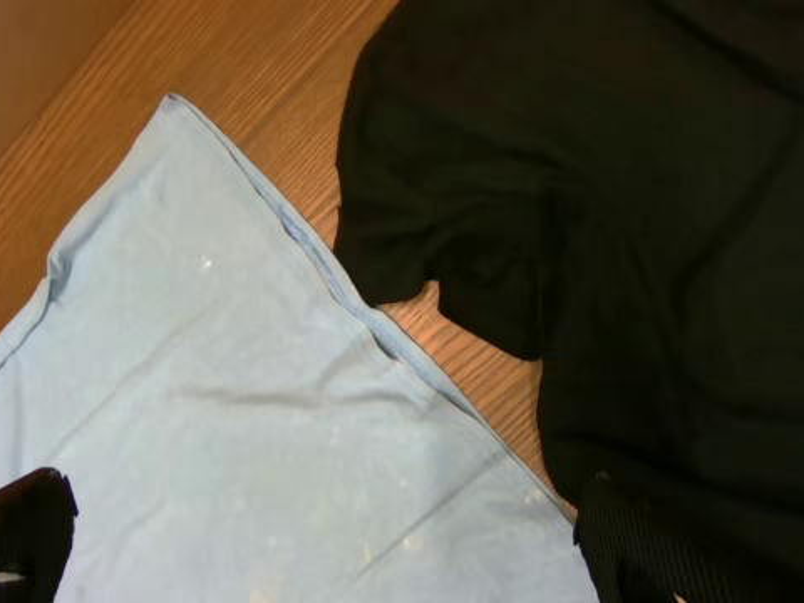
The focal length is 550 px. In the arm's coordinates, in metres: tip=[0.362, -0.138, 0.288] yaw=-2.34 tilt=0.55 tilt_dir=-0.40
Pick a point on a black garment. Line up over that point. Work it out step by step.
Black garment: at (603, 149)
Spot straight below the gripper: (419, 381)
Error right in the image ~ 0.122 m
Error up in the image ~ 0.153 m
Image right, in the arm's axes = (cos(yaw), sin(yaw)) = (cos(-2.34), sin(-2.34)) = (-0.696, -0.718)
Image up, in the arm's axes = (-sin(yaw), cos(yaw)) = (0.718, -0.696)
Move = error right * image right + error up * image up = 0.122 * (-0.696, -0.718) + 0.153 * (0.718, -0.696) = (0.025, -0.194) m
Target = tip + move = (0.362, -0.138) + (0.025, -0.194) = (0.387, -0.332) m
Distance to move = sqrt(0.025**2 + (-0.194)**2) = 0.196 m
Lined up before moving (within 0.02 m)? 0.196 >= 0.02, so no
